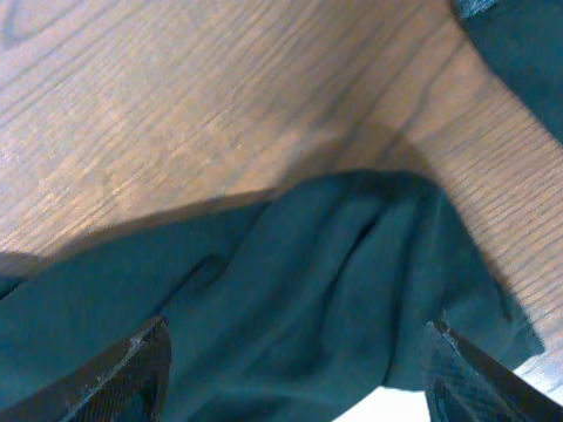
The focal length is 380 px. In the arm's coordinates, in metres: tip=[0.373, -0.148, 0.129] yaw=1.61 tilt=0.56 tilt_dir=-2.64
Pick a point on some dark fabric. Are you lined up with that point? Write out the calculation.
Dark fabric: pixel (296, 285)
Going straight down, the gripper lands at: (358, 283)
Offset right in the picture ~ -0.037 m
Offset up in the picture ~ -0.003 m
Picture right, in the arm's axes = (cos(yaw), sin(yaw)) = (cos(1.61), sin(1.61)) = (-0.039, 0.999)
Picture up, in the arm's axes = (-sin(yaw), cos(yaw)) = (-0.999, -0.039)
Move = offset right * picture right + offset up * picture up = -0.037 * (-0.039, 0.999) + (-0.003) * (-0.999, -0.039) = (0.004, -0.037) m
Goal = tip + move = (0.373, -0.148) + (0.004, -0.037) = (0.377, -0.185) m
Distance to move = sqrt(0.004**2 + (-0.037)**2) = 0.037 m
Lined up (within 0.02 m)? 0.037 >= 0.02, so no
